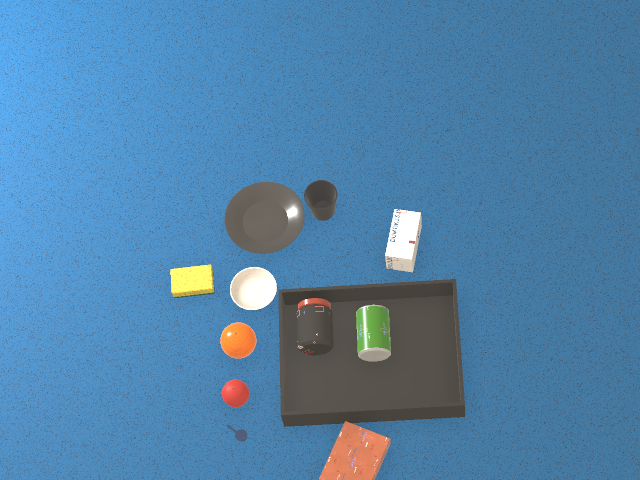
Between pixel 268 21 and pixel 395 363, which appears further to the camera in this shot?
pixel 268 21

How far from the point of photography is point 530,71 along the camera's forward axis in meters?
3.999

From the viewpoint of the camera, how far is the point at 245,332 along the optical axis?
3684 mm

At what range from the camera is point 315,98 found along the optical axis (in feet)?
13.171

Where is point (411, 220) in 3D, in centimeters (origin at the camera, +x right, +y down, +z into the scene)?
(20.9, -4.5, 377.1)

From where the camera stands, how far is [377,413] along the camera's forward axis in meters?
3.595

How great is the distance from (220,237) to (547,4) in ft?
3.294

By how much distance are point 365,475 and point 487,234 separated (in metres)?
0.650

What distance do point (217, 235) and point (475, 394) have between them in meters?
0.718

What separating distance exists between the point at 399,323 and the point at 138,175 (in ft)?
2.427

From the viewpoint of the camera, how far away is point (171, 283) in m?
3.797

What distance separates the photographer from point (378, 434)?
3596 mm

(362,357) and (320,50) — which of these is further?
(320,50)

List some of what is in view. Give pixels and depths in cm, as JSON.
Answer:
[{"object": "jar", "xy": [314, 326], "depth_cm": 366.3}, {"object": "box", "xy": [403, 240], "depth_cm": 375.1}]

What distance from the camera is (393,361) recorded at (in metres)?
3.698

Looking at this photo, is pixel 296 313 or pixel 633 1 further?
pixel 633 1

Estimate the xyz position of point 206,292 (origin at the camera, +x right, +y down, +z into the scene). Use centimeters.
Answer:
(-26.1, 12.1, 379.8)

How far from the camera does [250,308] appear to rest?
3.764 meters
